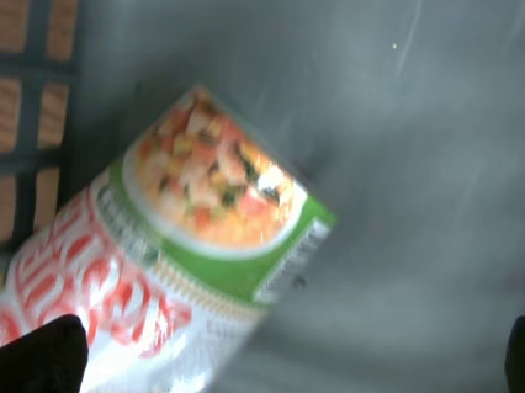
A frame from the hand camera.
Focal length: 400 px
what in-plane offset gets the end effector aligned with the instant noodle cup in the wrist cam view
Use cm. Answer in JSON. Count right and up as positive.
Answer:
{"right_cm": -3.6, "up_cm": 0.4}
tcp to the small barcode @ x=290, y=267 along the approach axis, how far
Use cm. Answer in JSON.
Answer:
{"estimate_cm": 3.8}
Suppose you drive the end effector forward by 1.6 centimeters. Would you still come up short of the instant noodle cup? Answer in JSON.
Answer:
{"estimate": true}
